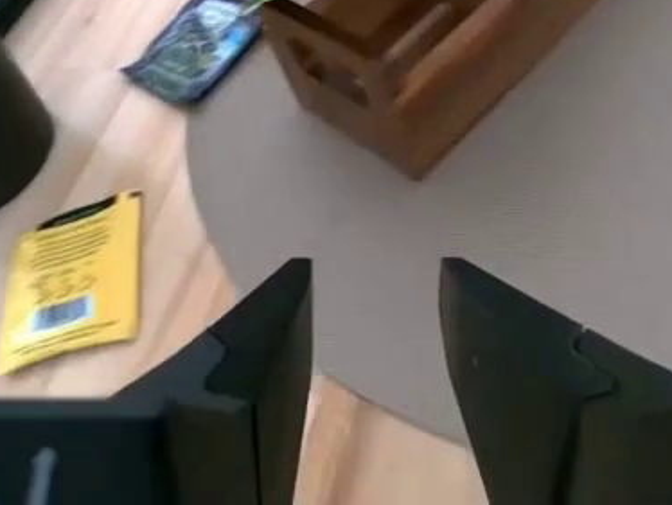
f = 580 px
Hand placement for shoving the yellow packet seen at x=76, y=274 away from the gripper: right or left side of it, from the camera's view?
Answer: Right
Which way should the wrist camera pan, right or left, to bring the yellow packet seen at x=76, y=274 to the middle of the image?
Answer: Left
